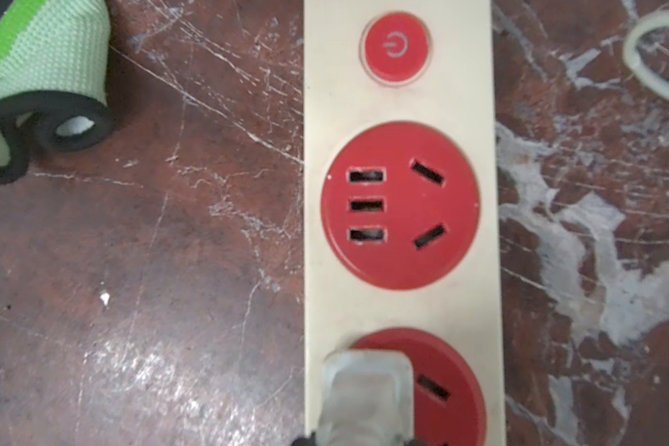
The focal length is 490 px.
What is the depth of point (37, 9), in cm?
14.9
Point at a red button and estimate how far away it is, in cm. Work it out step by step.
Pixel: (397, 37)
Edges: (396, 12), (396, 84)
Apparent size = 84 - 12 = 72 px
Real size ≈ 1.6 cm
Distance from the camera = focal length * real size / apparent size = 490 * 1.6 / 72 = 10.9 cm
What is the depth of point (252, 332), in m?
0.146
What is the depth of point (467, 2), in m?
0.117
